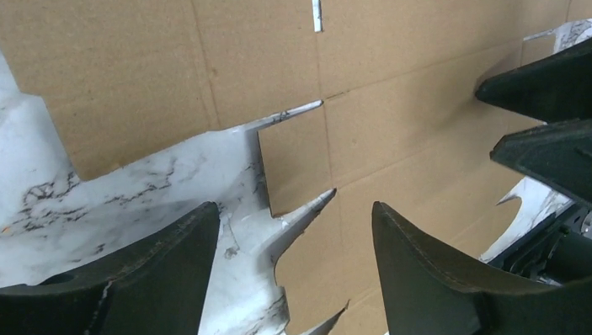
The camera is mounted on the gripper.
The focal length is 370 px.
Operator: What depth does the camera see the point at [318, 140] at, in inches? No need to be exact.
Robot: Around 7 in.
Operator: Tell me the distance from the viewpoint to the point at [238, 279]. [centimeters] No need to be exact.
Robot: Around 18 cm.
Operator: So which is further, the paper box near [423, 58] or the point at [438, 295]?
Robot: The paper box near [423, 58].
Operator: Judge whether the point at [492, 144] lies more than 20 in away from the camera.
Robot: No.
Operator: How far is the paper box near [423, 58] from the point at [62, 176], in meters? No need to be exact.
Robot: Around 0.18 m.
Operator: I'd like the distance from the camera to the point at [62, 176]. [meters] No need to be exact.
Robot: Around 0.12 m.
